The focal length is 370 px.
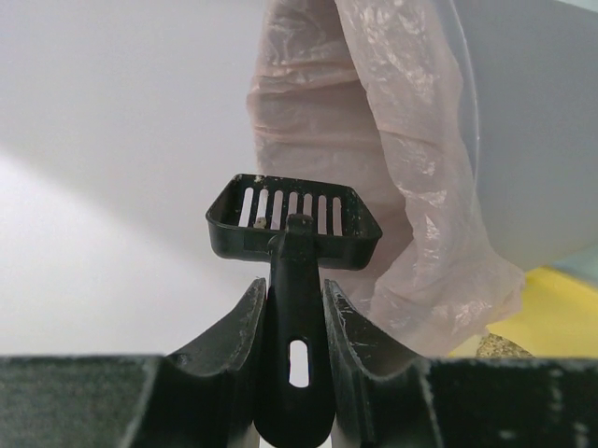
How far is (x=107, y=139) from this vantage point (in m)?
0.56

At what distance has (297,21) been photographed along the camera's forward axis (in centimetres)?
26.3

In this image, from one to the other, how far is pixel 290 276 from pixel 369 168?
0.787 feet

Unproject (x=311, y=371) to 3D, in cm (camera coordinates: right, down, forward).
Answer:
(0.3, 3.9, 9.8)

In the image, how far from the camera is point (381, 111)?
0.13 metres

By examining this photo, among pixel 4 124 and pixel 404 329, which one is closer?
pixel 404 329

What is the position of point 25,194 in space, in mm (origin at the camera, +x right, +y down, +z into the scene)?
(-393, -46, 514)

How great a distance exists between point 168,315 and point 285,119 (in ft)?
1.25

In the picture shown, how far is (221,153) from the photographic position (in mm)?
616

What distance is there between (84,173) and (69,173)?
0.02 meters

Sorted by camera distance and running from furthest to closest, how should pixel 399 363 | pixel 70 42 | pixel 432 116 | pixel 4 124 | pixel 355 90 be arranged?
pixel 70 42
pixel 4 124
pixel 355 90
pixel 432 116
pixel 399 363

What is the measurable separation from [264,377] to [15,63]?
650mm

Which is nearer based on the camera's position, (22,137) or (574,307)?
(574,307)

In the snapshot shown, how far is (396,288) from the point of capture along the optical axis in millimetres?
158

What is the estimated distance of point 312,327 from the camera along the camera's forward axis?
0.11 m

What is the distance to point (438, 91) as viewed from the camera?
11.6 centimetres

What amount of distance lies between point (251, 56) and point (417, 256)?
0.61 metres

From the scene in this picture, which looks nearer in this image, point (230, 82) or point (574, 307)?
point (574, 307)

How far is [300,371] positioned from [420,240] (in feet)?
0.24

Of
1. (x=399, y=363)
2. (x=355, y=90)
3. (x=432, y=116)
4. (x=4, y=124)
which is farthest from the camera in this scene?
(x=4, y=124)

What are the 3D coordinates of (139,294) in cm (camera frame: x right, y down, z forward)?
(-24.7, 10.2, 55.1)

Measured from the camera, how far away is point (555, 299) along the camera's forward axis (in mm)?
272

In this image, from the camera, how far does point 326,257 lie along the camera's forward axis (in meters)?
0.20
